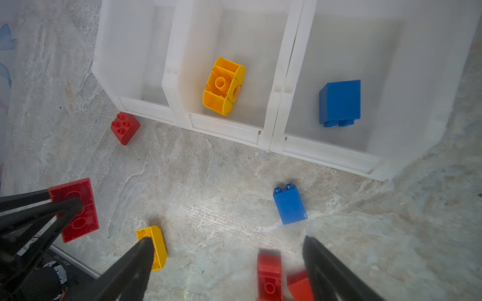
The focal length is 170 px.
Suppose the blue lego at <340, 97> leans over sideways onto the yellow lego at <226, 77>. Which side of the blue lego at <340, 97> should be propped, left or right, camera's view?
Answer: Left
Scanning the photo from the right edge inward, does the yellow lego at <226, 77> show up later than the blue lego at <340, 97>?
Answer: Yes
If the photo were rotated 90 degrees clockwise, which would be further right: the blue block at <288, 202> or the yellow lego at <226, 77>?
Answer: The yellow lego
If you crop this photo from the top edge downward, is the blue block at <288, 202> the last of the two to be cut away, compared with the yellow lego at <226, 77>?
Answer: Yes
